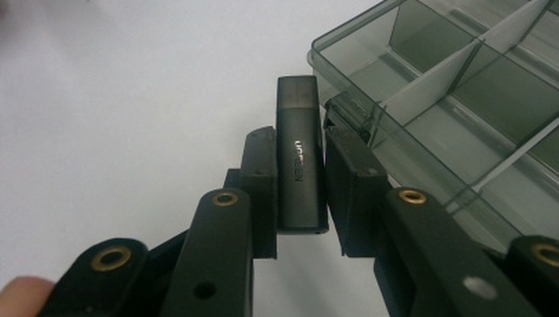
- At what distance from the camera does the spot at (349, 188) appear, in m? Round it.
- ~0.08 m
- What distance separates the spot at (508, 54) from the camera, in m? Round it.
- ~0.19 m
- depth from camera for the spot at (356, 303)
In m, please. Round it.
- ~0.13 m
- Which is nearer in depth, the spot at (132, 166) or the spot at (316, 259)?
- the spot at (316, 259)
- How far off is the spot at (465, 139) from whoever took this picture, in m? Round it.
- ~0.16 m
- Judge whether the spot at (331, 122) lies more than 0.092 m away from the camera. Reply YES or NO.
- YES
